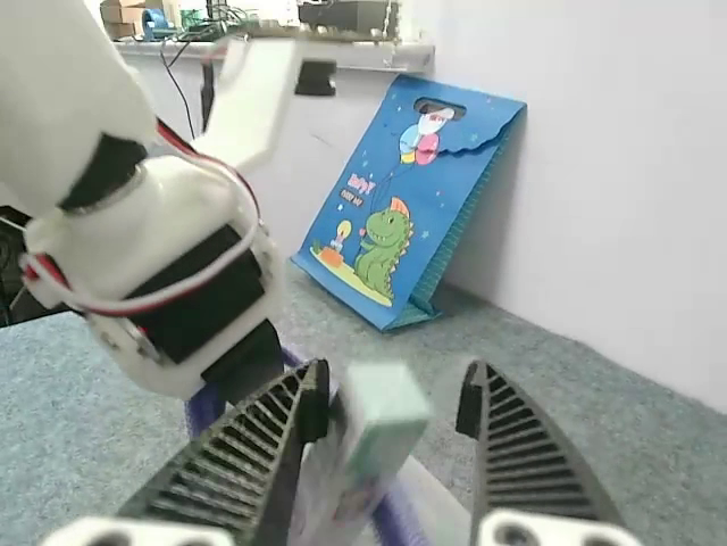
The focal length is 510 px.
**How long does the gift bag measure from end to end? Roughly is fine.**
Around 27 cm

**What's the depth to the gift bag? Roughly is fine.**
Around 57 cm

